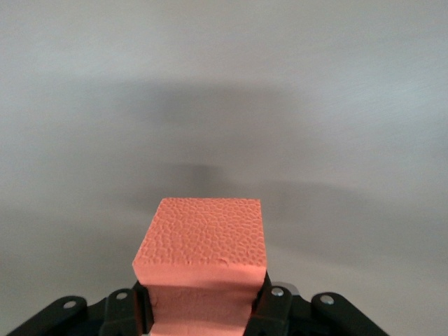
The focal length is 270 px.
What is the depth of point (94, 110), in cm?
27.0
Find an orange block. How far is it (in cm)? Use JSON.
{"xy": [199, 262], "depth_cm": 12.0}
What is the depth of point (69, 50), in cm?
26.0
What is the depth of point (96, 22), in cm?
24.8
